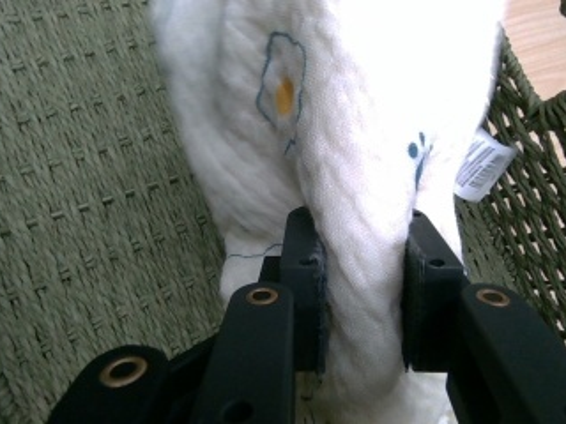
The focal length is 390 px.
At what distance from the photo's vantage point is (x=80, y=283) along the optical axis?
18.0cm

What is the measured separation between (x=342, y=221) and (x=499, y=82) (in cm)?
15.1

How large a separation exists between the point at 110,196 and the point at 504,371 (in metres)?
0.182

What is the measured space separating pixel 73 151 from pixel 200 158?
0.349ft

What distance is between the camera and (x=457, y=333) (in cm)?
7.2

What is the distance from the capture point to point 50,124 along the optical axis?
0.194 m

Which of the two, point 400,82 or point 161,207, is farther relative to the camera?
point 161,207

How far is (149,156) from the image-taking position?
19.8 cm

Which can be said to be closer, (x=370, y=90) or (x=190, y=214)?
(x=370, y=90)

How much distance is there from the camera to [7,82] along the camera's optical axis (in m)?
0.194

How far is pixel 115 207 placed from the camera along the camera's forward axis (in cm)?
19.2

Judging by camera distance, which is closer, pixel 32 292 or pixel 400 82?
pixel 400 82

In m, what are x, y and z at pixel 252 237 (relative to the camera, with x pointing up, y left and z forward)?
(-0.008, 0.009, 0.122)

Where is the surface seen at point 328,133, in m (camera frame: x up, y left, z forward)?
(0.017, -0.010, 0.082)

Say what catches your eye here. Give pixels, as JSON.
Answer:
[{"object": "label", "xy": [481, 165]}]

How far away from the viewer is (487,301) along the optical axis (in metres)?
0.067

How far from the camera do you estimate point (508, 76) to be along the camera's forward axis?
0.175 meters

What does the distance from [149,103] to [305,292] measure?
16.2 cm
